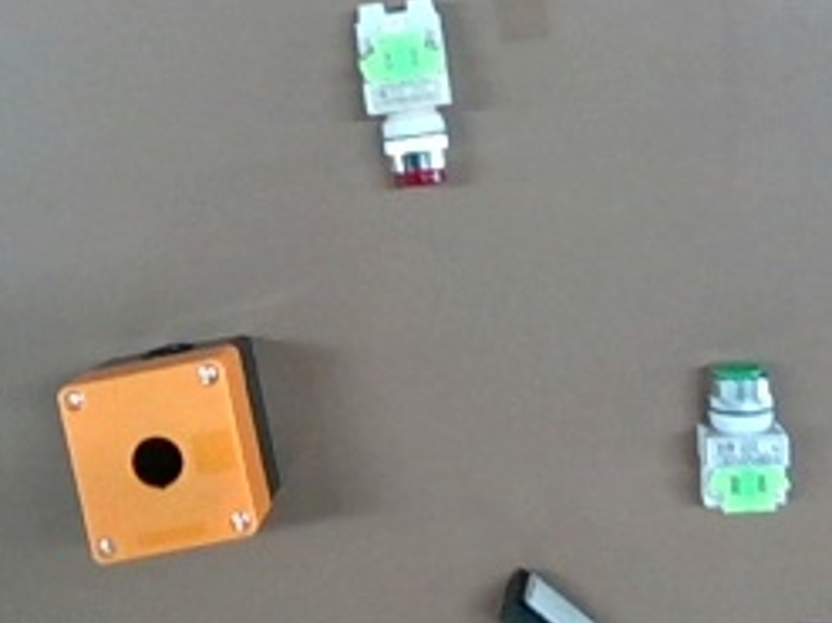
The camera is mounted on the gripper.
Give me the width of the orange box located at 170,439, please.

About 0.081 metres.

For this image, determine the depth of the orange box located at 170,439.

The orange box located at 170,439 sits about 0.551 metres away.

